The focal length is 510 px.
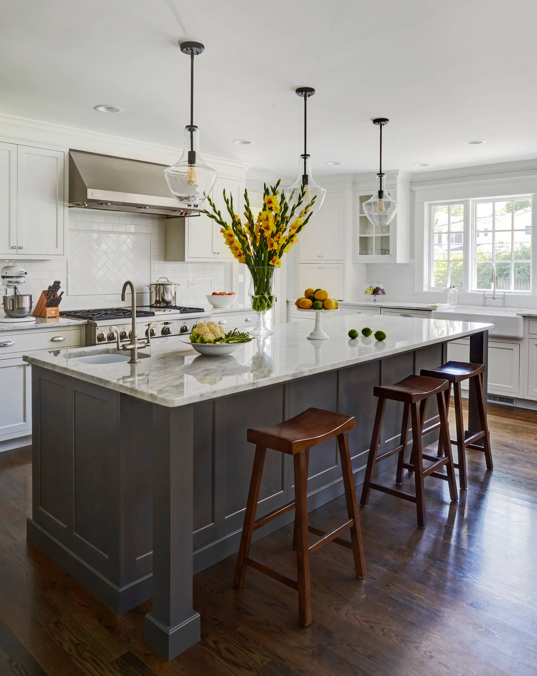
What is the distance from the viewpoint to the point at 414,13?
97.2 inches

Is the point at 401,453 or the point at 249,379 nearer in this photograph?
the point at 249,379

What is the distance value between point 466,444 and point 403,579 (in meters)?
1.27

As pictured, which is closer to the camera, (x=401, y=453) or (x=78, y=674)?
(x=78, y=674)

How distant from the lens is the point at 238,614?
2031 millimetres

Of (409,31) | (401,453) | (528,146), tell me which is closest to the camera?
(409,31)

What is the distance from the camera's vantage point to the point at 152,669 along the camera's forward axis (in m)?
1.74

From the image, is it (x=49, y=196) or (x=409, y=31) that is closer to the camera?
(x=409, y=31)

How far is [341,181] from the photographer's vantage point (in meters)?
6.66

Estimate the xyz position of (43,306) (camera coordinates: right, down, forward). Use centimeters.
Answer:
(-193, -27, 440)

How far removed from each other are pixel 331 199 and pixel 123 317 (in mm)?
3603

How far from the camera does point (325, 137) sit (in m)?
4.70

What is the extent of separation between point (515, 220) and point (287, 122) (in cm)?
317

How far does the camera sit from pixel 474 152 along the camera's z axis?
5.24 meters

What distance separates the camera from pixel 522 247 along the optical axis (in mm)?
5879

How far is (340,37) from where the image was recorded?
2715 millimetres

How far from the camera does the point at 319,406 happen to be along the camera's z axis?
9.48ft

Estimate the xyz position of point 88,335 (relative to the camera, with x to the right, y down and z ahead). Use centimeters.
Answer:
(-147, -2, 420)

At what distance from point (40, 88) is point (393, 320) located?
3039 mm

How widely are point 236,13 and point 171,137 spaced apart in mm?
2389

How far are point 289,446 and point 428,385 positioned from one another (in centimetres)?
131

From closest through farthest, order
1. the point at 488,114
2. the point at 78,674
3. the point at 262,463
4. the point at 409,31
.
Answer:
1. the point at 78,674
2. the point at 262,463
3. the point at 409,31
4. the point at 488,114

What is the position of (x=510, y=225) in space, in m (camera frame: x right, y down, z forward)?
(2.79, -1.30, 5.93)
